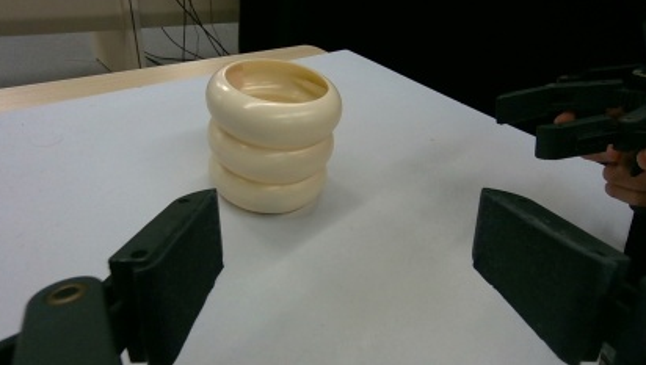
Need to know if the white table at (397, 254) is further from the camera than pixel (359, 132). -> No.
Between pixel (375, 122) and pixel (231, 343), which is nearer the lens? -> Pixel (231, 343).
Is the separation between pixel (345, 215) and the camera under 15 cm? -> No.
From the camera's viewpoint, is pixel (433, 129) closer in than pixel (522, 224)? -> No.
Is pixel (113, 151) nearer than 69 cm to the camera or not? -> Yes.
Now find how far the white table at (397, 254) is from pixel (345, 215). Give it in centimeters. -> 5.6 cm.
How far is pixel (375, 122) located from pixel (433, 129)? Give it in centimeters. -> 8.4 cm.
